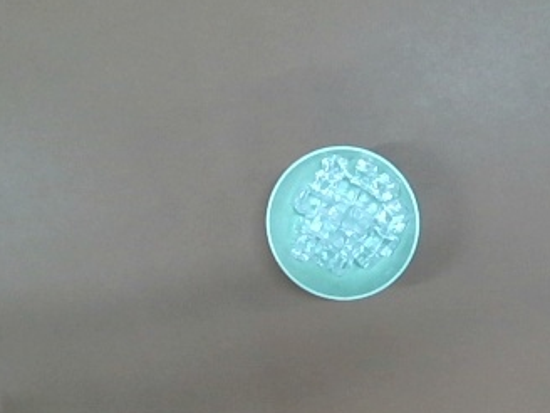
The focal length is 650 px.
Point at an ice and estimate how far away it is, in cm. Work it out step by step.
Location: (339, 210)
Opposite edges: (328, 269), (370, 161)
Span in the image = sqrt((370 - 328)**2 + (269 - 161)**2) = 116 px
Real span ~ 10.4 cm
Distance = focal length * real span / span in the image = 650 * 10.4 / 116 = 58.3 cm
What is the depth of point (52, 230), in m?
0.63
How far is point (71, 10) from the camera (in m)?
0.58
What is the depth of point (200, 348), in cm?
65.3
